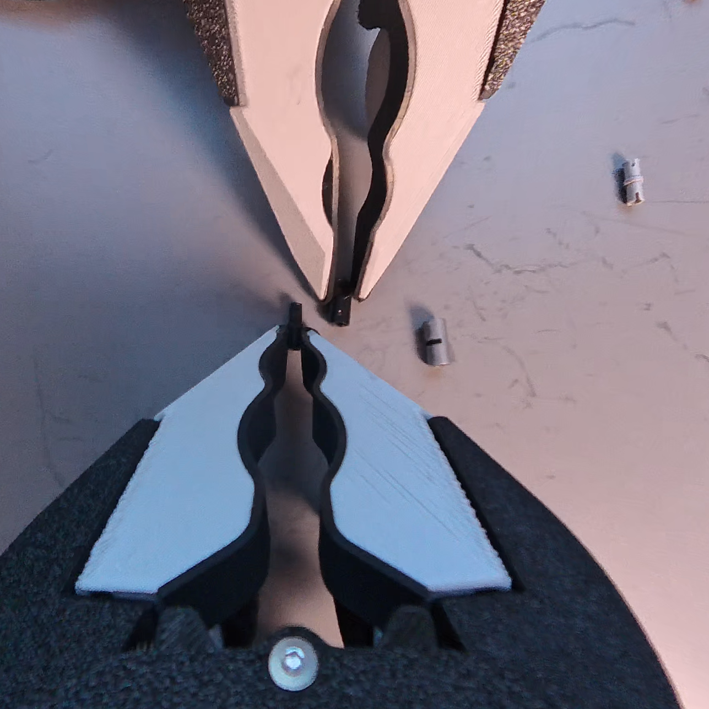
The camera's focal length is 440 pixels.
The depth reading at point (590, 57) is 194 millimetres.
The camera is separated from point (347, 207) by 166 millimetres.
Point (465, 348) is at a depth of 165 millimetres.
